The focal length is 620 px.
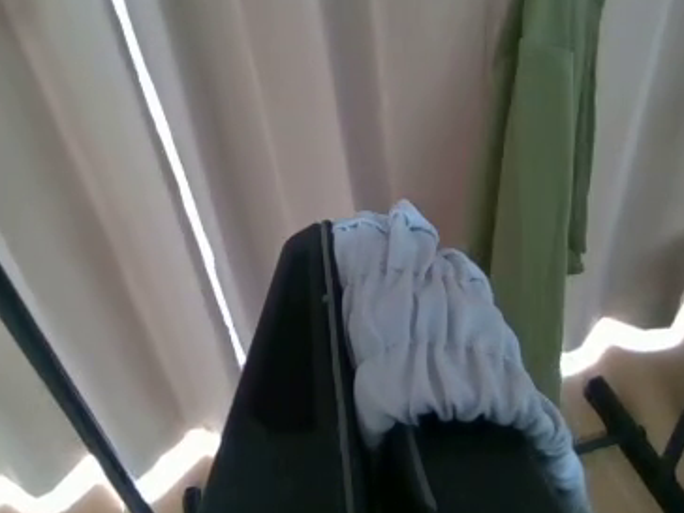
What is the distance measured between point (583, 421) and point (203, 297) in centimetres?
70.5

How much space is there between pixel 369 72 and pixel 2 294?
48.4 centimetres

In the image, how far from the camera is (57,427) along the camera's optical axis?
3.277 feet

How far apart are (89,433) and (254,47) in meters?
0.454

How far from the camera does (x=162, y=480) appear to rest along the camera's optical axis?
1085 mm

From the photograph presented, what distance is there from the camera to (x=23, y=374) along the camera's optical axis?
90.3 cm

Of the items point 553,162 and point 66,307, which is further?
point 66,307

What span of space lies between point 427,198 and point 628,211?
0.335 m

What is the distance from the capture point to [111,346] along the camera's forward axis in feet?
2.951

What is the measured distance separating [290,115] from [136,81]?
0.613 feet

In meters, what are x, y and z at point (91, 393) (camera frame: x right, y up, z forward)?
(-0.381, -0.206, 0.898)

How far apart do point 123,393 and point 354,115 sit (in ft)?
1.860

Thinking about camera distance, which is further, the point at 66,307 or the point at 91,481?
the point at 91,481

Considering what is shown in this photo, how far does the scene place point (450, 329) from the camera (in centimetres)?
8.2

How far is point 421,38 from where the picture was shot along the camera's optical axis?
0.737 m

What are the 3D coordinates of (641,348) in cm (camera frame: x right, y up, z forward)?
(54.4, -17.0, 117.3)

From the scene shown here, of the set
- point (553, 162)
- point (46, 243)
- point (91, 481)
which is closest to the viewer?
point (553, 162)

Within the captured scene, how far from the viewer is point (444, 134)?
0.817 metres

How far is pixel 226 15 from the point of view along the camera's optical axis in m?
0.674

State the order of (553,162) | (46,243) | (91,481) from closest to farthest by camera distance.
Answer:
(553,162) < (46,243) < (91,481)

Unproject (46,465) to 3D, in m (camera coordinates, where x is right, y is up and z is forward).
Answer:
(-0.519, -0.364, 1.030)

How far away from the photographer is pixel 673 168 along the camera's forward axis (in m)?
0.951

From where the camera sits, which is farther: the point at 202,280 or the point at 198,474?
the point at 198,474
